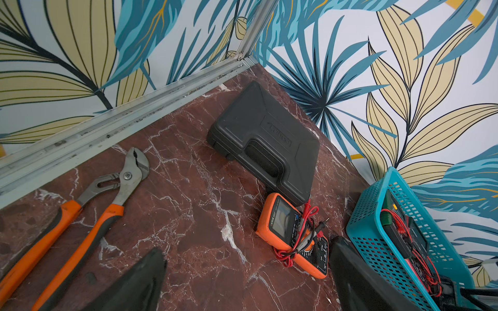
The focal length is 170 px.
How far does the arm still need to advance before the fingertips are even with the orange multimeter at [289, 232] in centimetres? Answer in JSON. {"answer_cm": 15.9}
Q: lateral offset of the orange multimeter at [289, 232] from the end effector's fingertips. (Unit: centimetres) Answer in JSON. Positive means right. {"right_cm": 7.4}
